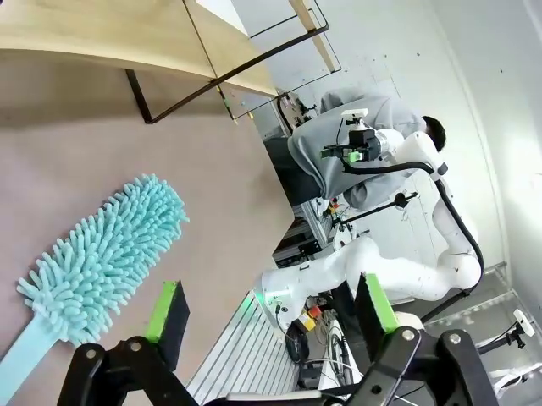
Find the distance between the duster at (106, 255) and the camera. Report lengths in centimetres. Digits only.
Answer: 33.8
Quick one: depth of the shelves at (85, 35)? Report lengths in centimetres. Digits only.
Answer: 21.4
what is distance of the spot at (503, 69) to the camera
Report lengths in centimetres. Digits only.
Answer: 196.0
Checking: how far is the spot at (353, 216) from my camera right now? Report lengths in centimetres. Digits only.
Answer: 255.3
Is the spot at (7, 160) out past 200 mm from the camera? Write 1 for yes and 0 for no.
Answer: 1
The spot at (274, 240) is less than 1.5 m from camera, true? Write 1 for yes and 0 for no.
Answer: 1
